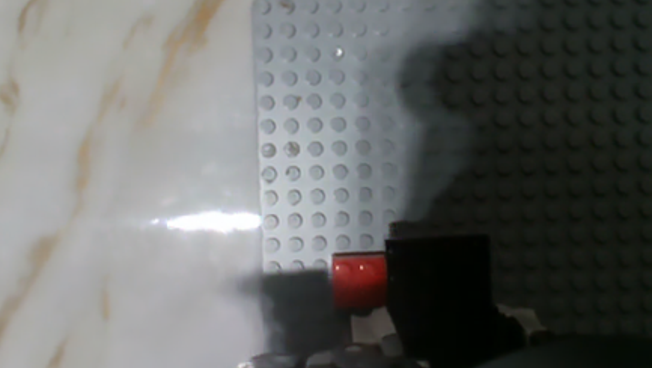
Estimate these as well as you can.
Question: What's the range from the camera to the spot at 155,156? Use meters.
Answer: 0.230

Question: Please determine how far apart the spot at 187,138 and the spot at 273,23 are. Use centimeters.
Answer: 4.8

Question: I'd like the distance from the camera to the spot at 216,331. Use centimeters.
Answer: 23.3

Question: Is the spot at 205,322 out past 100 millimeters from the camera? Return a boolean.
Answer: true

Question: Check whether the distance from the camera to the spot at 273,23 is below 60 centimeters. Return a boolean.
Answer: true

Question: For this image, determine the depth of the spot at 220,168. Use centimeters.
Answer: 23.1

